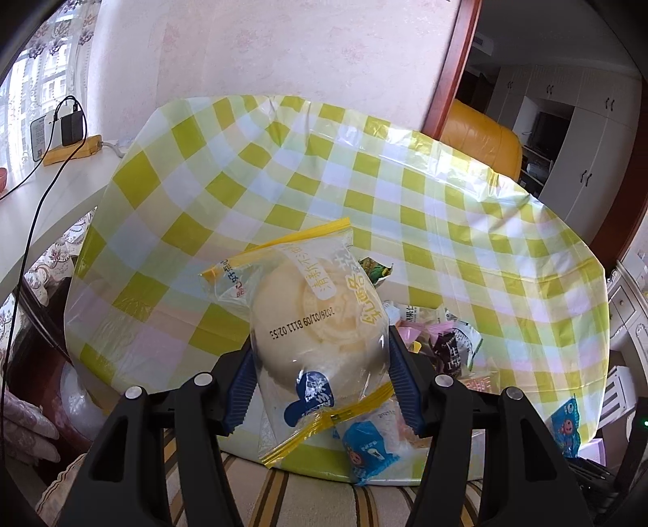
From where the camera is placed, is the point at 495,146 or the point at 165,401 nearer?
the point at 165,401

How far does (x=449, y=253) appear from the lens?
0.426m

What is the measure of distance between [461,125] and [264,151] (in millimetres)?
1211

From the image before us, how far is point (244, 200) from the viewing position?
15.01 inches

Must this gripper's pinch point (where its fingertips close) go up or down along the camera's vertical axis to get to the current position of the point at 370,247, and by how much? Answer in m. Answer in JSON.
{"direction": "up", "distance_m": 0.070}

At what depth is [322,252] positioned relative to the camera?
4.52 inches

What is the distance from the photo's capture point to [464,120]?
3.412 ft

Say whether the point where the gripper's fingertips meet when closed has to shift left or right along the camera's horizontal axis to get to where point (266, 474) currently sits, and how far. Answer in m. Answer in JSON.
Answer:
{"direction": "left", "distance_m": 0.043}

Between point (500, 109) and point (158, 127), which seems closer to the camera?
point (158, 127)

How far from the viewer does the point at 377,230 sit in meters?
0.424

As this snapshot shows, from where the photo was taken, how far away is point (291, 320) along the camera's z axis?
95 millimetres

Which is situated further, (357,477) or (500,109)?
(500,109)

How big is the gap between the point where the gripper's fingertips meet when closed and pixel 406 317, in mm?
181

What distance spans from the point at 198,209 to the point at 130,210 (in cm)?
10.8

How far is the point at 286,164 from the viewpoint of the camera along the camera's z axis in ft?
1.545

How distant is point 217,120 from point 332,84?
1.485 feet

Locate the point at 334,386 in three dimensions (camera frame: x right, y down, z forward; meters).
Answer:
(0.004, 0.045, 0.090)

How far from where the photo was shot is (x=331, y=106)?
49.6cm

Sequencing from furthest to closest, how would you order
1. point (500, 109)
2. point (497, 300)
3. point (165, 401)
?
point (500, 109), point (497, 300), point (165, 401)

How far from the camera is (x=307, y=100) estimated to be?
0.495m

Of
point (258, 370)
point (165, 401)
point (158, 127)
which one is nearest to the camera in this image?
point (165, 401)

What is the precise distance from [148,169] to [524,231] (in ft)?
2.472

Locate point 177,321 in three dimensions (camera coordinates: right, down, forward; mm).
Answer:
(-149, 52, 217)

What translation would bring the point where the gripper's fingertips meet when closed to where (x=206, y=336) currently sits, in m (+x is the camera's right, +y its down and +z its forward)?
(-0.114, 0.030, 0.085)

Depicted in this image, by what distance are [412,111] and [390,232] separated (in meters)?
0.485

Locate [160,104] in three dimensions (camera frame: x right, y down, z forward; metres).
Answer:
(-0.491, -0.493, 0.503)

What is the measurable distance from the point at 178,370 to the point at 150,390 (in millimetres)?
35
